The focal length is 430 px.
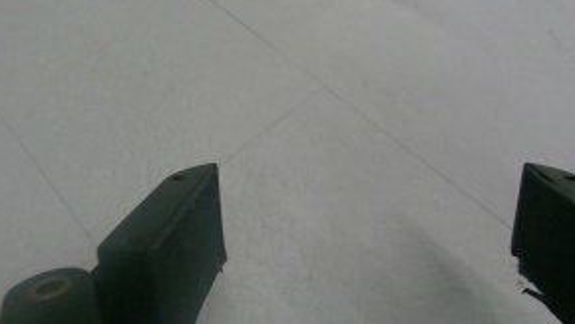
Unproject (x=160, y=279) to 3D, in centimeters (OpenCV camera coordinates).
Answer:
(-2.0, 1.8, 6.9)

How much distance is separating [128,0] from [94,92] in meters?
0.052

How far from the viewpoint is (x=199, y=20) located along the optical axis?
0.610ft

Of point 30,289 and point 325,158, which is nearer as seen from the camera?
point 30,289

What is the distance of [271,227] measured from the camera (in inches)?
5.26

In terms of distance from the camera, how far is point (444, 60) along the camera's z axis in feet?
0.541

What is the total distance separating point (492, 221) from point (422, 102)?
0.165 feet

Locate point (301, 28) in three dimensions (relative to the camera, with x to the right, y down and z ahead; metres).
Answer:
(0.006, -0.055, 0.180)

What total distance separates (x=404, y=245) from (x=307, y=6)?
11.3 cm

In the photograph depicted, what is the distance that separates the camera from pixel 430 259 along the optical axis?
0.124 metres

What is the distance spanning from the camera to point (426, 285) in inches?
4.72

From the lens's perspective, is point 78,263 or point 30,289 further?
point 78,263

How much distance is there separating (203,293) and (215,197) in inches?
0.81

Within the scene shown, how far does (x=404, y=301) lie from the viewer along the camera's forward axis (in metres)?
0.118

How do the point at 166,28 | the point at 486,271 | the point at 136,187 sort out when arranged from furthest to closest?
the point at 166,28 > the point at 136,187 > the point at 486,271

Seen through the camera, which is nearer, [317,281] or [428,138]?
[317,281]

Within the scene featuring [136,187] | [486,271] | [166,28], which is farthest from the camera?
[166,28]

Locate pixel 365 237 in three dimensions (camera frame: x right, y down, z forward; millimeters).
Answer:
(24, 23, 129)

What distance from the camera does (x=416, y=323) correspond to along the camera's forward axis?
0.115 meters

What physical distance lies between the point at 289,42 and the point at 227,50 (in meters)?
0.025

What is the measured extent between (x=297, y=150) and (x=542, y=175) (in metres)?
0.080

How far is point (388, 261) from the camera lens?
0.125 metres

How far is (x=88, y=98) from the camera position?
0.549ft
